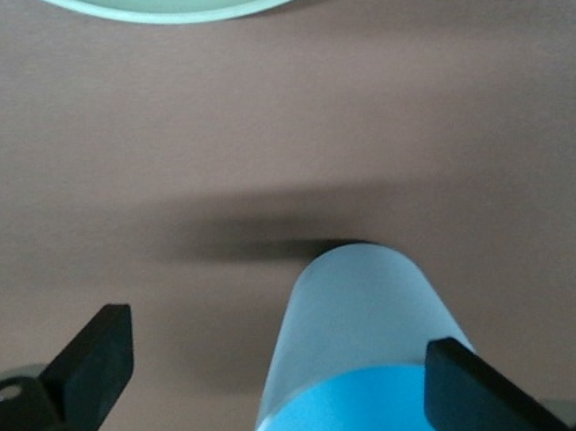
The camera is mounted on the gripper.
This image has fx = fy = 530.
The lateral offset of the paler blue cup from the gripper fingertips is 1.6 cm right.
